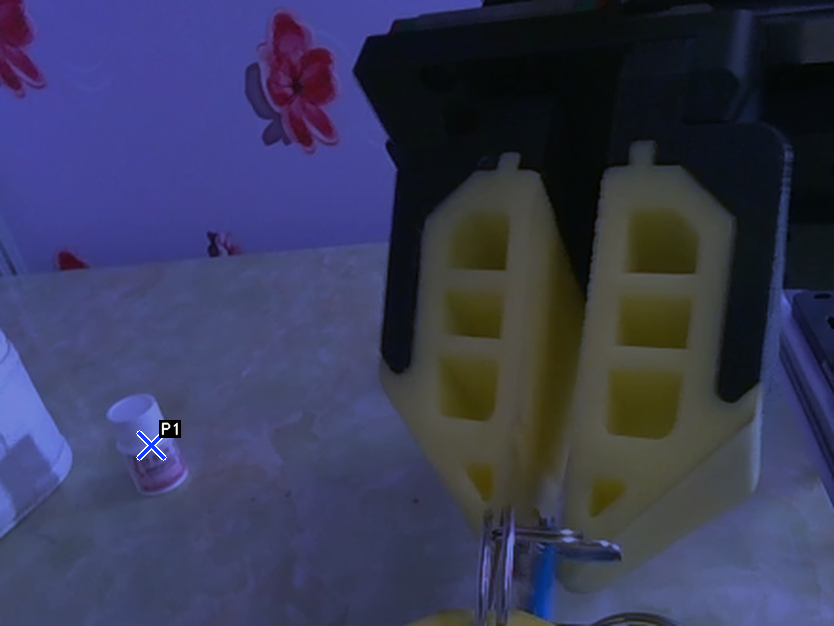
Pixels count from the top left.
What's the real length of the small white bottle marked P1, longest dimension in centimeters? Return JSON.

{"value_cm": 5.6}

